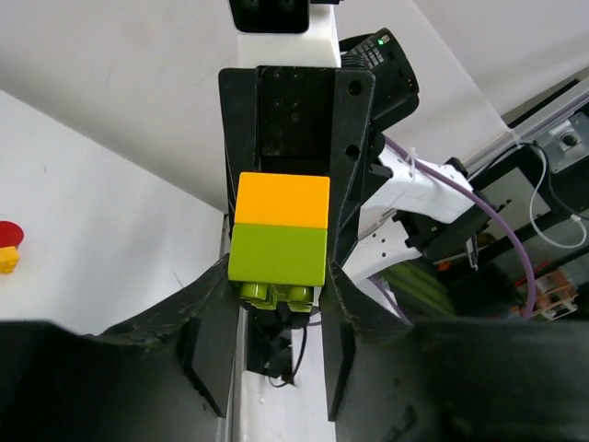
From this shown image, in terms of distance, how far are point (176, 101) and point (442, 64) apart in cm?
50.1

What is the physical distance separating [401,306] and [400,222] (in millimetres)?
2693

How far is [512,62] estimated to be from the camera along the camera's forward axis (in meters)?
0.679

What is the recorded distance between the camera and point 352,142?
0.187 meters

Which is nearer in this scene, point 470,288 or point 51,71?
point 51,71

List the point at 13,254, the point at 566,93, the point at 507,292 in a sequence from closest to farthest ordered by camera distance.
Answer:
1. the point at 13,254
2. the point at 566,93
3. the point at 507,292

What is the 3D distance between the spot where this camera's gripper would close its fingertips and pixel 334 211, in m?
0.044

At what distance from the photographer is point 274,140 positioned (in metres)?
0.210

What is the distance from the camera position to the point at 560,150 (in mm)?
810

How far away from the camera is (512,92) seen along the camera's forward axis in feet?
2.375

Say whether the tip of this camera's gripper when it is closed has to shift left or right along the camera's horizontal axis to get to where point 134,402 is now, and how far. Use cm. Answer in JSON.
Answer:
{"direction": "left", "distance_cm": 1.9}

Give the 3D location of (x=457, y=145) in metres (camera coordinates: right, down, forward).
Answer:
(0.362, -0.173, 0.797)

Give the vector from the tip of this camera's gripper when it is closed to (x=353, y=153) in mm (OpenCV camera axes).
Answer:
(37, -54, 41)

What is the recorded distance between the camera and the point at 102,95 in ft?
2.170

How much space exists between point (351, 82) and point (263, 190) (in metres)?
0.096

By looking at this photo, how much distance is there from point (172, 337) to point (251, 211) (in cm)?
6.4

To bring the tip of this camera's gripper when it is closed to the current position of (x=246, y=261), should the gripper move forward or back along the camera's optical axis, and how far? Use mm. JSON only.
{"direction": "back", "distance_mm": 30}

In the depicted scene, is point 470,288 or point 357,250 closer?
point 357,250

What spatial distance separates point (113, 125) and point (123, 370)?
76.7 cm

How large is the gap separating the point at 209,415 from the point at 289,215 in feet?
0.210

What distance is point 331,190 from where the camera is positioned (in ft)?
0.599

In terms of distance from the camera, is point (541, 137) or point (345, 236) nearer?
point (345, 236)

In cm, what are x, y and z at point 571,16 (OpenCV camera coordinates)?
(48.6, -36.4, 62.9)

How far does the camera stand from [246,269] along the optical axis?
11.9 centimetres

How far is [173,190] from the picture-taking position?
0.757m

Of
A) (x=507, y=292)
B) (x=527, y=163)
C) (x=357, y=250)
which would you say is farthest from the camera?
(x=507, y=292)

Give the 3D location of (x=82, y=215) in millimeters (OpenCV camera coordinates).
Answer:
(-339, -13, 573)
